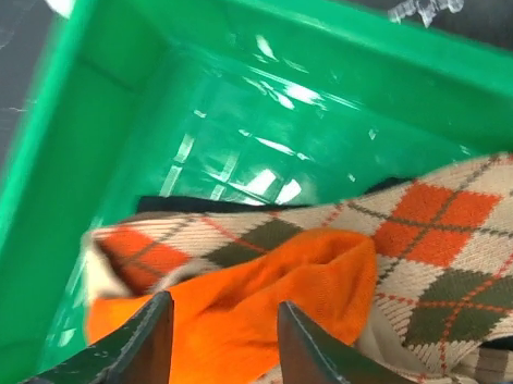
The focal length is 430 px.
Q1. The argyle sock seen at <451, 240> is to the right of the end effector, true? (yes/no)
A1. yes

Q2. The plain orange sock seen at <309, 273> is to the right of the end effector, true? (yes/no)
A2. yes

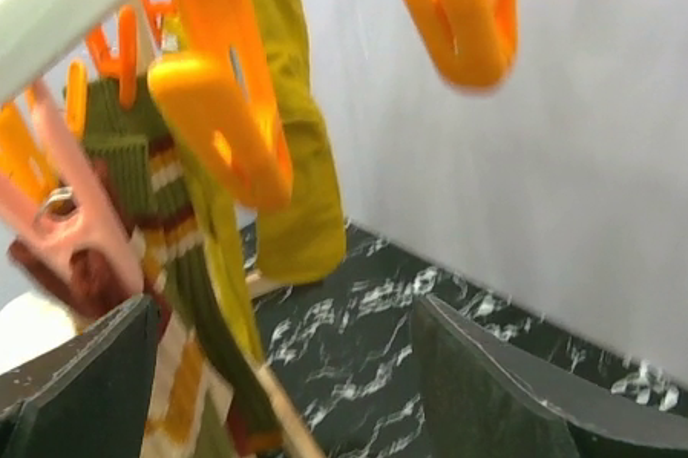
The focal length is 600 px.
Q3. The pink clip seen at <72, 233> is to the right of the end effector, true? (yes/no)
A3. no

